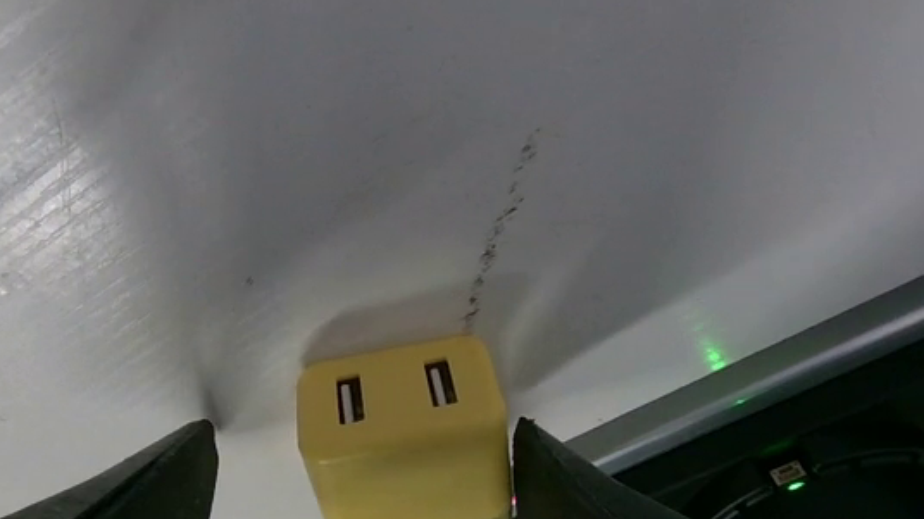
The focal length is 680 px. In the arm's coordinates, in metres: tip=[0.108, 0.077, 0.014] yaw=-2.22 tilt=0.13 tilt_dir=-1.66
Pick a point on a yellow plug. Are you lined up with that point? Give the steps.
Yellow plug: at (404, 423)
Where the gripper would land: (361, 439)
Gap right in the image ≈ 0.008 m
Gap up in the image ≈ 0.021 m
Image right, in the arm's axes = (cos(yaw), sin(yaw)) = (cos(-2.22), sin(-2.22)) = (-0.605, -0.797)
Image up, in the arm's axes = (-sin(yaw), cos(yaw)) = (0.797, -0.605)
Move = gap right × image right + gap up × image up = 0.008 × (-0.605, -0.797) + 0.021 × (0.797, -0.605) = (0.012, -0.019) m
Target = tip + move = (0.108, 0.077) + (0.012, -0.019) = (0.120, 0.058) m
Length of the move = √(0.012² + (-0.019)²) = 0.022 m
Lined up (within 0.02 m)? 0.022 ≥ 0.02, so no
